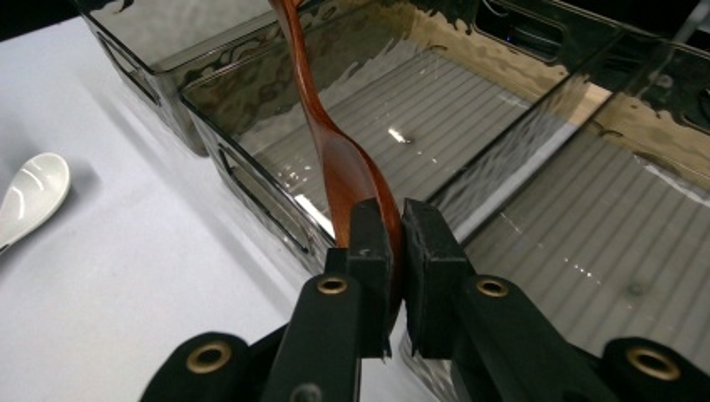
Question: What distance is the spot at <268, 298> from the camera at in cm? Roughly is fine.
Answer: 21

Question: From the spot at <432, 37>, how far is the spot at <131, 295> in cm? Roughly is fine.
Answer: 34

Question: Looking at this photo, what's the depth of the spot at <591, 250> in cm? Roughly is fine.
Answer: 23

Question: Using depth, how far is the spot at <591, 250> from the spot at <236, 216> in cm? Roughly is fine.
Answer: 23

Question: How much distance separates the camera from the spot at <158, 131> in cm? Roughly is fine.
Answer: 30

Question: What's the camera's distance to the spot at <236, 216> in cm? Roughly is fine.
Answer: 25

